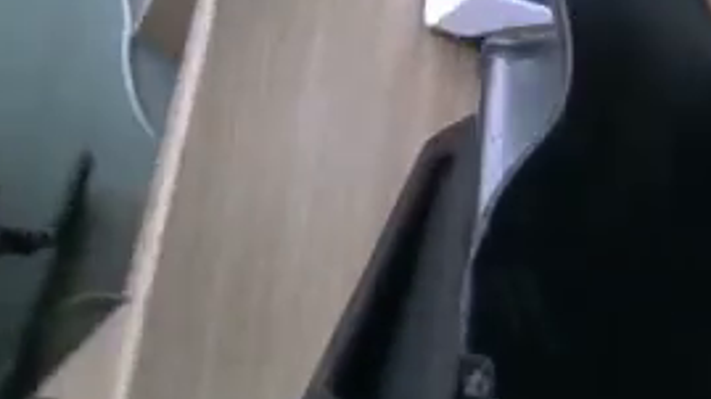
point (236, 342) camera depth - 17.1 inches
camera-to-point (276, 379) distance - 17.1 inches
depth difference (point (141, 112) farther than point (183, 178)) - 30.9 inches
farther from lens, point (27, 299) or point (329, 88) - point (27, 299)
distance camera to point (6, 22) - 46.5 inches
measured distance point (27, 299) to point (6, 22) - 13.8 inches
